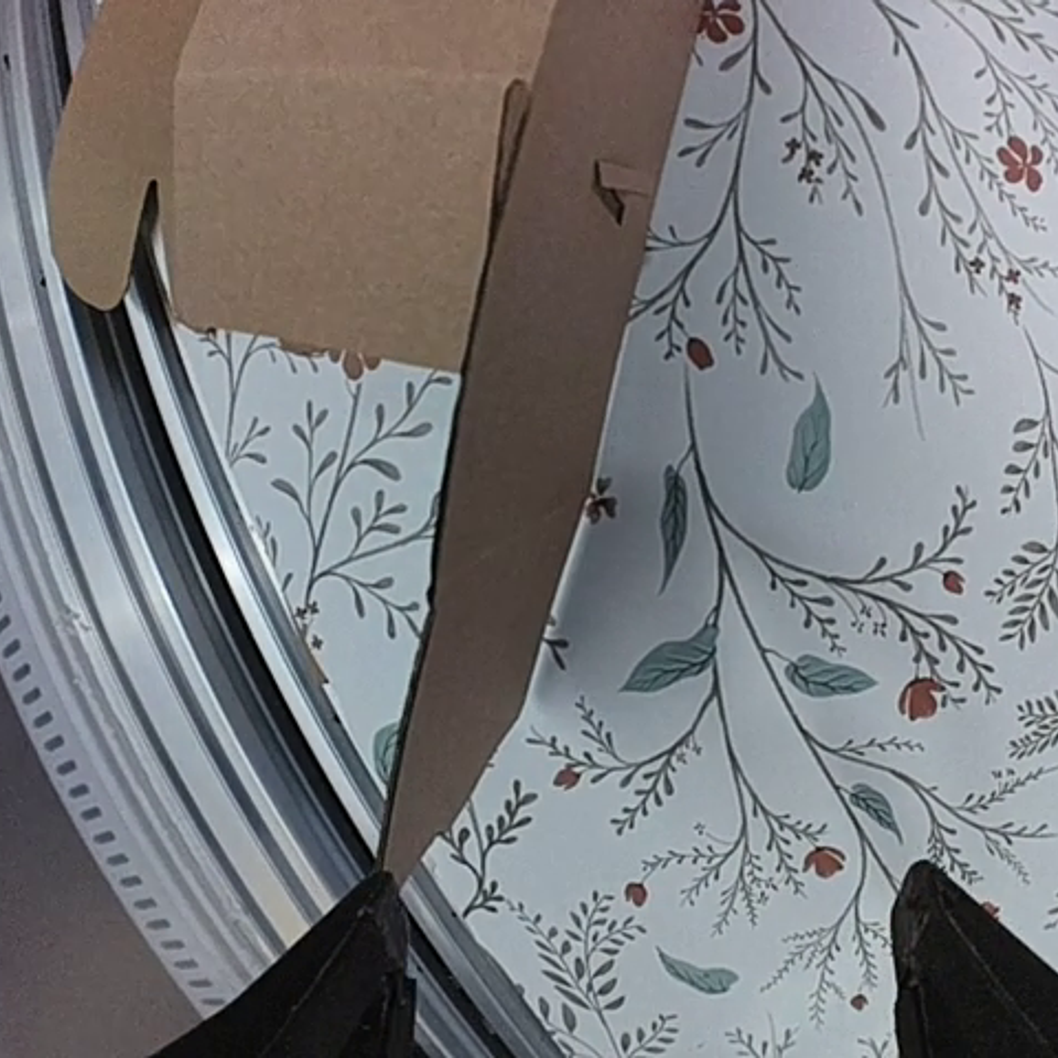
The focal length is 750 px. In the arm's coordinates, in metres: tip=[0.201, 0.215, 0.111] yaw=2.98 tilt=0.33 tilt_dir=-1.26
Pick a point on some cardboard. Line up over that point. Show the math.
Cardboard: at (413, 181)
Going straight down, the gripper lands at: (705, 669)
Gap right in the image ~ -0.030 m
Gap up in the image ~ 0.097 m
Image right, in the arm's axes = (cos(yaw), sin(yaw)) = (cos(2.98), sin(2.98)) = (-0.987, 0.161)
Image up, in the arm's axes = (-sin(yaw), cos(yaw)) = (-0.161, -0.987)
Move = gap right * image right + gap up * image up = -0.030 * (-0.987, 0.161) + 0.097 * (-0.161, -0.987) = (0.014, -0.101) m
Target = tip + move = (0.201, 0.215) + (0.014, -0.101) = (0.215, 0.114) m
Length of the move = sqrt(0.014**2 + (-0.101)**2) = 0.102 m
Lined up before the move (within 0.02 m)? 0.102 >= 0.02, so no
